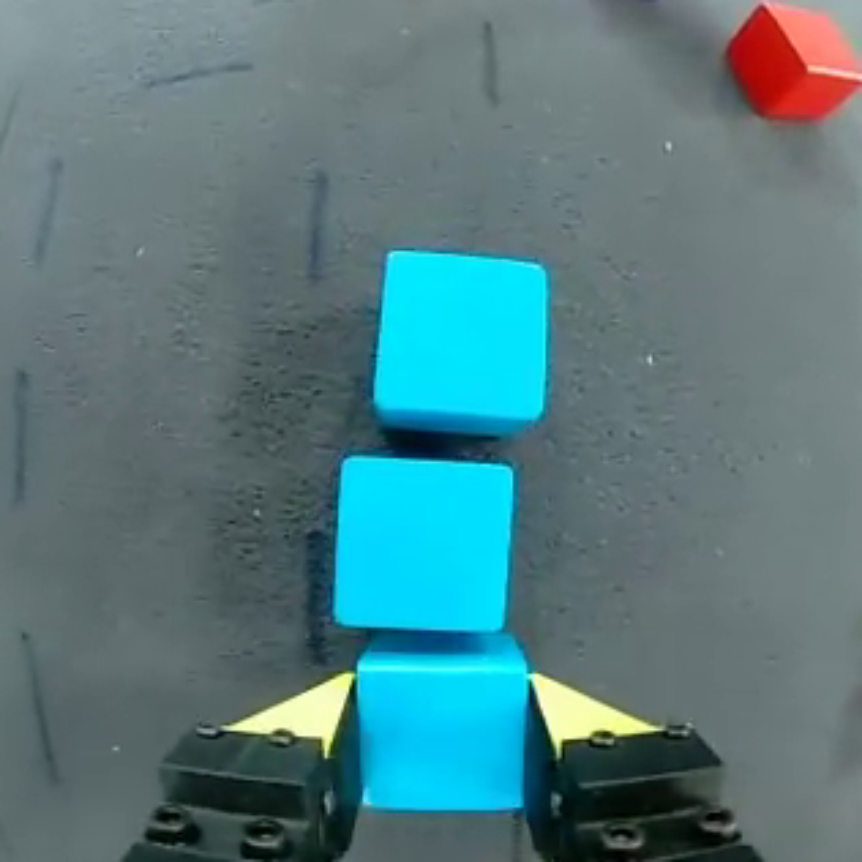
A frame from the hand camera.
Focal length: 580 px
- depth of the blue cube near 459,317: 3.9 inches
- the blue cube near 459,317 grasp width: 1.2 inches
